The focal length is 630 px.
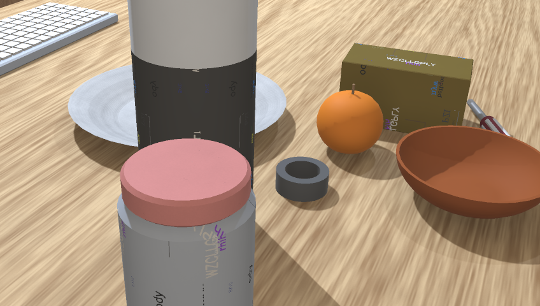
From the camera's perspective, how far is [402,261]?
1.605ft

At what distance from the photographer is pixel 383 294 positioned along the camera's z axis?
456 millimetres

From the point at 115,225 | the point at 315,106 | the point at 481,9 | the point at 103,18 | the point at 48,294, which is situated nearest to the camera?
the point at 48,294

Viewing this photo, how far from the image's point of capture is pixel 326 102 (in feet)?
2.03

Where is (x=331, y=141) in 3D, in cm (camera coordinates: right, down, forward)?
(6.0, -1.1, 61.5)

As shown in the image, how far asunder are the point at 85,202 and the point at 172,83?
0.607ft

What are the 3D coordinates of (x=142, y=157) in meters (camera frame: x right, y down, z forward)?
(-0.066, 0.002, 0.325)

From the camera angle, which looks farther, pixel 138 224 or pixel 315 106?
pixel 315 106

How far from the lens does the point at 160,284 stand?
31.1 cm

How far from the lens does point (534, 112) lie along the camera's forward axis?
742mm

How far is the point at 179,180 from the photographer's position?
0.31 m

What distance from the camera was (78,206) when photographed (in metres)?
0.54

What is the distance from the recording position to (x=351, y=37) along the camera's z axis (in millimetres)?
959

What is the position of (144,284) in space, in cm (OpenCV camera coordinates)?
(-6.3, 6.5, 31.6)

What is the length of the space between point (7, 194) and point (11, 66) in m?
0.30

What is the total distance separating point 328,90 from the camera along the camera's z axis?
0.78 metres

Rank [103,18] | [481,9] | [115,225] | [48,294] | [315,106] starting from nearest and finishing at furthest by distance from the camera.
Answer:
[48,294], [115,225], [315,106], [103,18], [481,9]

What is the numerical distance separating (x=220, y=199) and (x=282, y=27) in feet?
2.39

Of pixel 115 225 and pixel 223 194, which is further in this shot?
pixel 115 225

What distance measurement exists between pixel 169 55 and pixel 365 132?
0.26m

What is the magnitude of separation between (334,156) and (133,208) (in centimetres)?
35.6

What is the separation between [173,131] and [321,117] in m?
0.22

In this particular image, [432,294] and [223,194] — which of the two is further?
[432,294]
